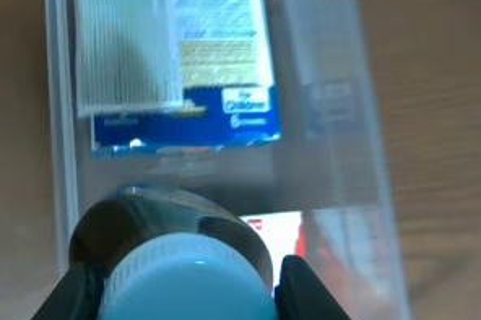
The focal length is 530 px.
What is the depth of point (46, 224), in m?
0.283
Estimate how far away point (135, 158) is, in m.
0.298
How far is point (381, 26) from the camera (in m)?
0.348
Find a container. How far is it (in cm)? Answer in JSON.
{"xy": [304, 182], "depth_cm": 31.4}
